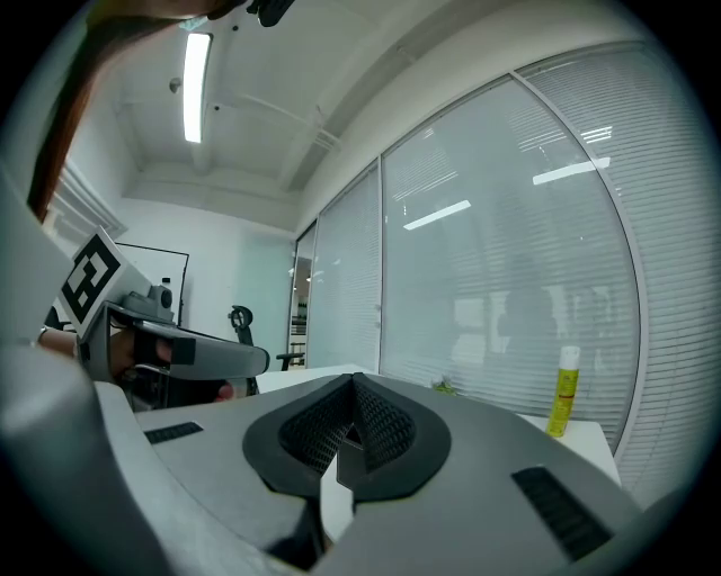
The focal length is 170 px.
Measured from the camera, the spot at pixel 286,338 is 2.36 m away.
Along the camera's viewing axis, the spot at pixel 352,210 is 1.36 m out.
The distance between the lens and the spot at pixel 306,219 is 2.21 m.
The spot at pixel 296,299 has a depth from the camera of 2.51 m.
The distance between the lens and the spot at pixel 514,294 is 0.45 m.
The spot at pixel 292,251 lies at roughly 2.55 m from the camera.
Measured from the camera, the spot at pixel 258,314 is 2.17 m away.
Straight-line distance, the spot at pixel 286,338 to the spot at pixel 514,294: 2.60 m.
